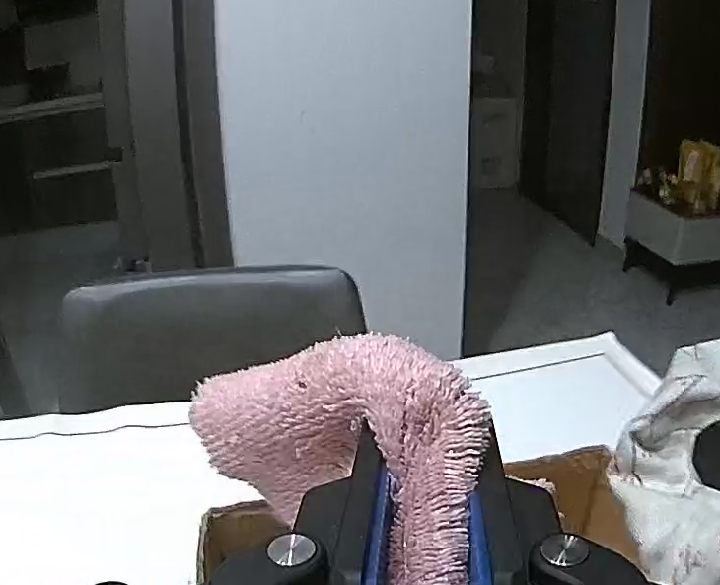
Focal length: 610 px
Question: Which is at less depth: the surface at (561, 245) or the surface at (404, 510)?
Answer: the surface at (404, 510)

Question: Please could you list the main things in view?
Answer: Gripper, pink cloth, cardboard box, white table, dark chair, whitish fabric, planter

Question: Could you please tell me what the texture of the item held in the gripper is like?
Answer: Fluffy, with short, shaggy strands

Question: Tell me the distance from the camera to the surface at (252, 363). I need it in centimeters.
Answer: around 66.1 centimeters

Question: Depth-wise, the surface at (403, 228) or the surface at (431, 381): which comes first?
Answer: the surface at (431, 381)

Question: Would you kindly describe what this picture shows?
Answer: A black and blue gripper holds a fluffy pink cloth above a cardboard box at a white table, with a dark chair and a room behind it.

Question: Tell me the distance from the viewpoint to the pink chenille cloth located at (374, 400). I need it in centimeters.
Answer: around 11.6 centimeters

